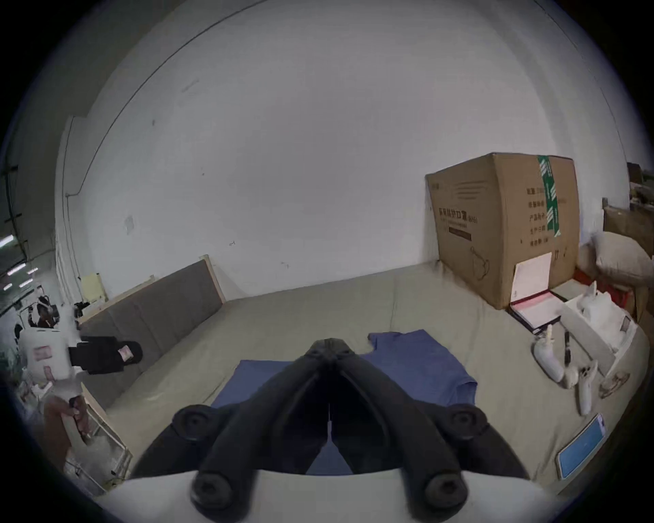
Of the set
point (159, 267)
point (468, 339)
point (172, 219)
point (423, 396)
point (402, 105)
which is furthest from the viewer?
point (159, 267)

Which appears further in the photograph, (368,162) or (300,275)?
(300,275)

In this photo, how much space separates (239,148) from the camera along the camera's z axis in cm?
100.0

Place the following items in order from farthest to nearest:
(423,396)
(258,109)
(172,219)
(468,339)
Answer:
(172,219)
(258,109)
(468,339)
(423,396)

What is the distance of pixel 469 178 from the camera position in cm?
51.3

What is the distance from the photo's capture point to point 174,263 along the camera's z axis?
132.3cm

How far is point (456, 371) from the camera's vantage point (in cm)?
33.8

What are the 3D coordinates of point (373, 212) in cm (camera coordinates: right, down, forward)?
(25.4, -27.3, 102.3)

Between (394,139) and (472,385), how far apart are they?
3.656ft

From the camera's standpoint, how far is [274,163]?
3.309ft

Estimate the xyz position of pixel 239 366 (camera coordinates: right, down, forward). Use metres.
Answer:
(-0.301, 0.362, 0.564)

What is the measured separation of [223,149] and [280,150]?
1.375 ft

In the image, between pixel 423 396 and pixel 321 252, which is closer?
pixel 423 396

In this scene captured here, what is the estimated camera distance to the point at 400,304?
0.705m

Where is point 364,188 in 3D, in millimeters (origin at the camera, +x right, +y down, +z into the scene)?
(207, -399, 991)

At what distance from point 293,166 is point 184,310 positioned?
1065 mm

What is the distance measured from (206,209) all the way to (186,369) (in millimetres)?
1025

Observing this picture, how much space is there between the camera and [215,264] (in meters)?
1.263

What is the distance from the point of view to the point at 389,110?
0.829m

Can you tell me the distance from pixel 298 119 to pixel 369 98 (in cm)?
42.4

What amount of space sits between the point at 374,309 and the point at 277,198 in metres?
0.808

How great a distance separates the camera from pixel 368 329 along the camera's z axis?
2.024ft

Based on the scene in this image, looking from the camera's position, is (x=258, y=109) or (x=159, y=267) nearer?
(x=258, y=109)
